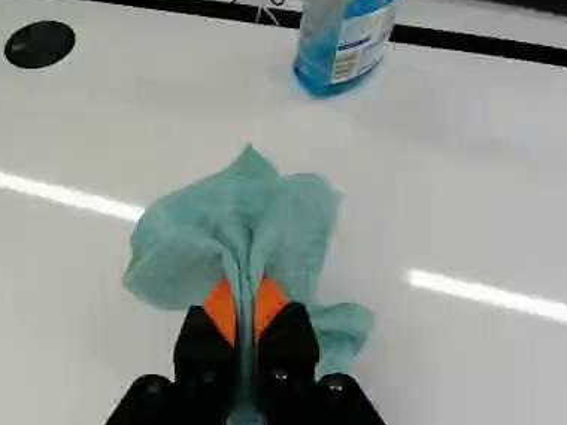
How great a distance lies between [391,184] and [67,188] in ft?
1.032

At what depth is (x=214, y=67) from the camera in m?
0.415

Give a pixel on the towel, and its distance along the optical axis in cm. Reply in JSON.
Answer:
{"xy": [251, 221], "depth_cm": 18.3}

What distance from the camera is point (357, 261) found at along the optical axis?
0.320 m

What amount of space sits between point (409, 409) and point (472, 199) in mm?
203

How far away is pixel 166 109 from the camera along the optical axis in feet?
1.248

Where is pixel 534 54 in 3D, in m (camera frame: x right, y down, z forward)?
(0.302, -0.191, 0.476)

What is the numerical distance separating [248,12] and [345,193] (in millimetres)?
284

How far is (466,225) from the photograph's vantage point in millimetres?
348

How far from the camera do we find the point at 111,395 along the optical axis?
245mm

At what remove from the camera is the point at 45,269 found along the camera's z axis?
284 mm

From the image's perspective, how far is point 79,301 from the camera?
27.5 centimetres

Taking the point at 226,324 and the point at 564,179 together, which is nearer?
the point at 226,324

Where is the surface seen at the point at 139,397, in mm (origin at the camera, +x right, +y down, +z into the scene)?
(-48, 61, 110)

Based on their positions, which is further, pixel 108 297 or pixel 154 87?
pixel 154 87

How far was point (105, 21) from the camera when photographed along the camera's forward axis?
0.437m

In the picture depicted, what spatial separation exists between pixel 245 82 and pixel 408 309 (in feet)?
0.950
